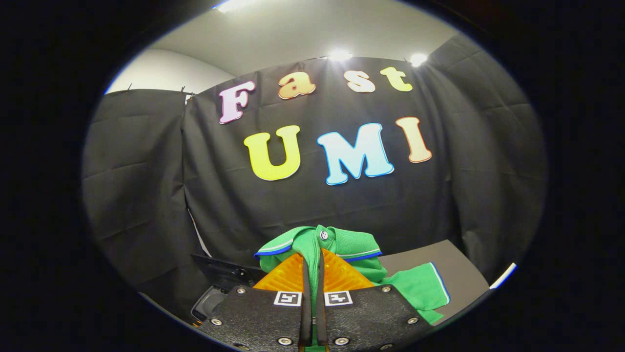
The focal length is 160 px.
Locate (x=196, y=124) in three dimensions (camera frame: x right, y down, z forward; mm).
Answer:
(-811, -448, 778)

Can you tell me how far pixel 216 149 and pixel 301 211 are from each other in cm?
65.1

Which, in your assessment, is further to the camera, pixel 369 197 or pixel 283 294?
pixel 369 197

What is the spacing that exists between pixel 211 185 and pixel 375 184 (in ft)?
2.981

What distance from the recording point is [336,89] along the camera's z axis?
0.792 metres

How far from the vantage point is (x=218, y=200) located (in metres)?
0.789

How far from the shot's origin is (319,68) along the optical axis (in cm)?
79.2

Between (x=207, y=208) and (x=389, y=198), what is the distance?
1.021 meters

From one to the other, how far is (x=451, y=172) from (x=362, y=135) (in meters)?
0.592

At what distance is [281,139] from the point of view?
2.757 feet

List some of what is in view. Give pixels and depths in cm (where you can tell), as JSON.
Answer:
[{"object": "dark washing machine", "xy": [222, 276], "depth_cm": 36.7}, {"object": "grey worktop", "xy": [454, 269]}, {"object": "green polo shirt", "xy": [337, 246]}]

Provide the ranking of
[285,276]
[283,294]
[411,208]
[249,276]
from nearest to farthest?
1. [283,294]
2. [285,276]
3. [249,276]
4. [411,208]

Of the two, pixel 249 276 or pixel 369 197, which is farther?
pixel 369 197

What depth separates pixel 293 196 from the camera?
83.1 centimetres

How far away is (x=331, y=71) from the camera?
0.785 metres

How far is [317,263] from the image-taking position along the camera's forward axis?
0.112 metres

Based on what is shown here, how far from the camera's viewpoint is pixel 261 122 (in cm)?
84.1

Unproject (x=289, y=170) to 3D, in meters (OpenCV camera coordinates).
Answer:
(-0.144, -0.074, 0.836)
